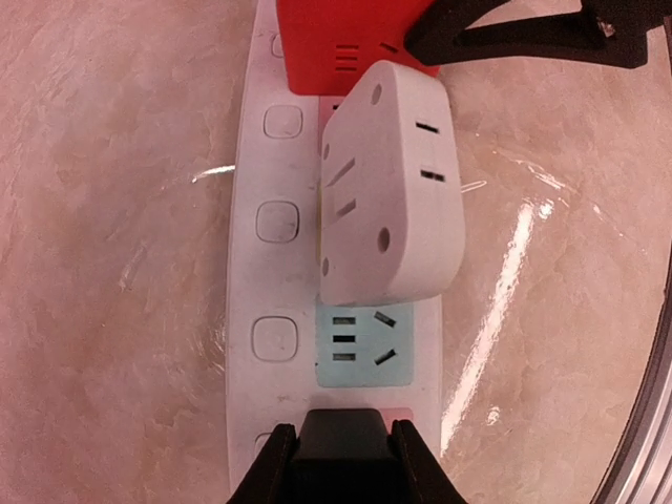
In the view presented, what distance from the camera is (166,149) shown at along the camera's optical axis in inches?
6.76

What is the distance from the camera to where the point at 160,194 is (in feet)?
0.55

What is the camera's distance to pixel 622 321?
161mm

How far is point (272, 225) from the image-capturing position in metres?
0.13

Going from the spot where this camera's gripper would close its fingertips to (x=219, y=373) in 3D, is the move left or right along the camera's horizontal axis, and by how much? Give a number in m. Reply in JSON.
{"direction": "left", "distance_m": 0.054}

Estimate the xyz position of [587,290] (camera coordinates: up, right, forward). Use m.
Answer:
(-0.020, 0.131, 0.164)

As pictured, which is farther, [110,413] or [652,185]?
[652,185]

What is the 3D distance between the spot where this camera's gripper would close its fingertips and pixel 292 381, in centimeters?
3.2

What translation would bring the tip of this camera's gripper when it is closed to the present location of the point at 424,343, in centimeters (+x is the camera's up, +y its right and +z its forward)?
(1.8, 3.0, 3.3)

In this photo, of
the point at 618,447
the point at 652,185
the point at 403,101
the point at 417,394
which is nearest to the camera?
the point at 403,101

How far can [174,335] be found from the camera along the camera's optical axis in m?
0.16

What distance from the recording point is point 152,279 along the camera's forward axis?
16.1cm

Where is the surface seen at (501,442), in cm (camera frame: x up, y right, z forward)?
(-9.2, 7.9, 15.1)

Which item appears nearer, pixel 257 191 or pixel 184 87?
pixel 257 191

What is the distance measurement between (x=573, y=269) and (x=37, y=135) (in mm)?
323

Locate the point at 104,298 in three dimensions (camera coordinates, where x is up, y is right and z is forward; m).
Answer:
(-0.023, -0.116, 0.159)

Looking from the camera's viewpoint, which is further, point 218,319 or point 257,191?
point 218,319

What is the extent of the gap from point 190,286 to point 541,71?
23.1 centimetres

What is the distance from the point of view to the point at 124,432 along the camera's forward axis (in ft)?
0.49

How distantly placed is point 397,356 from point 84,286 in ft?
0.51

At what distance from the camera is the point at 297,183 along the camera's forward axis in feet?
0.44

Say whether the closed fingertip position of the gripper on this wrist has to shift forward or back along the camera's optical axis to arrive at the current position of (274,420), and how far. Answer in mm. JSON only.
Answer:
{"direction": "forward", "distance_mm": 24}

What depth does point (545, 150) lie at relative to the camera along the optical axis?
0.577ft

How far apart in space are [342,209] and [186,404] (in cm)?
11.8

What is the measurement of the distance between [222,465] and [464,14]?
0.651 feet

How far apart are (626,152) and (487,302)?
0.468 ft

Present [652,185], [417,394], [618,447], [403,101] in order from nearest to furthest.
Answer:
[403,101] → [417,394] → [618,447] → [652,185]
